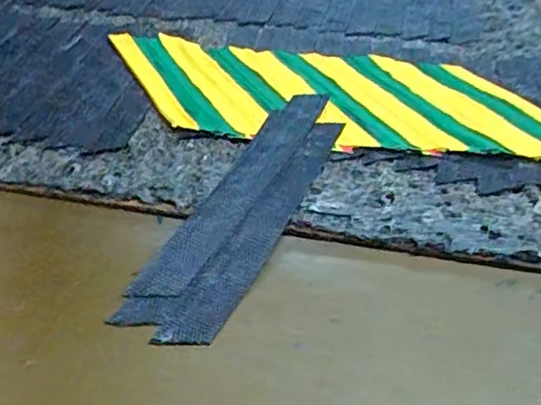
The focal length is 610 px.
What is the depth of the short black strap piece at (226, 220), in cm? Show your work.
Endpoints: (326, 96), (150, 342)
Actual span ≈ 18.2 cm
Span in pixels = √((326 − 150)² + (342 − 96)²) = 302 px
Depth = focal length × actual span ÷ span in pixels = 610 × 18.2 ÷ 302 = 36.8 cm
